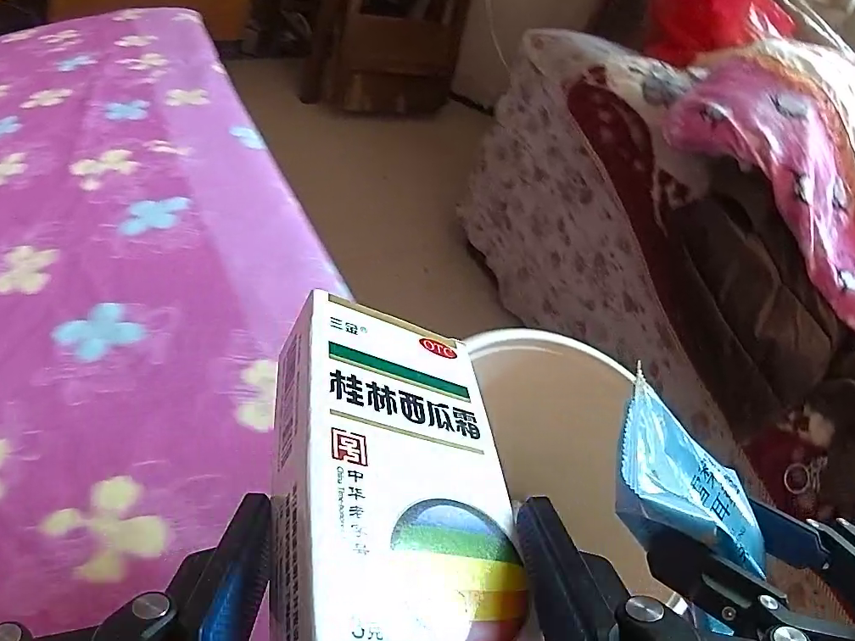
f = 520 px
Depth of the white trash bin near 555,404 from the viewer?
roughly 465 mm
